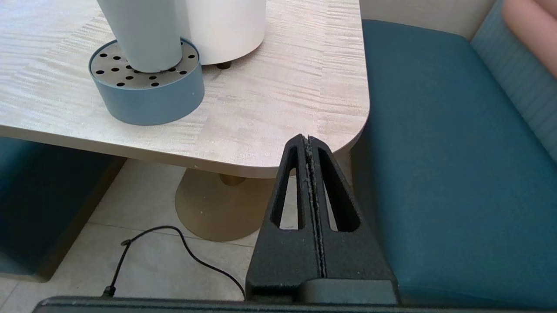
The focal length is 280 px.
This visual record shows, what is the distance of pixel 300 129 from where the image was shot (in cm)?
29.3

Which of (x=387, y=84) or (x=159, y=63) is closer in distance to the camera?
(x=159, y=63)

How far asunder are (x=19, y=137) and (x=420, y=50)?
1127 mm

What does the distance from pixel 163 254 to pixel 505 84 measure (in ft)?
4.266

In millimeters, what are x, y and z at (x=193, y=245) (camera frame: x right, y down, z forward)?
(-294, 301, 961)

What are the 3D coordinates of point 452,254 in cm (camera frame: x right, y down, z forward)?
(32.0, 18.0, 51.7)

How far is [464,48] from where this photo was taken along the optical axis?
1046mm

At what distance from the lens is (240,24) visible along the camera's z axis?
349 millimetres

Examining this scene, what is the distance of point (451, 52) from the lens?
1.016 metres

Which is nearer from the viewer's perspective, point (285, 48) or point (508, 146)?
point (285, 48)

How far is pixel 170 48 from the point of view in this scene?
286 millimetres

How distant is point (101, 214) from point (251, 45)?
958mm

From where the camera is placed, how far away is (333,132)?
29.2 centimetres

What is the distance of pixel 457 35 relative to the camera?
112.6 cm

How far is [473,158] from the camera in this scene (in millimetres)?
677

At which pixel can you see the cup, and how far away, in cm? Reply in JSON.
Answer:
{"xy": [141, 32], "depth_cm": 25.8}

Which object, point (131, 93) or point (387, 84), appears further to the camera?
point (387, 84)

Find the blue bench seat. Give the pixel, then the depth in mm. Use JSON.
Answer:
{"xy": [443, 152], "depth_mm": 684}

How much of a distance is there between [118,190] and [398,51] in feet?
3.827
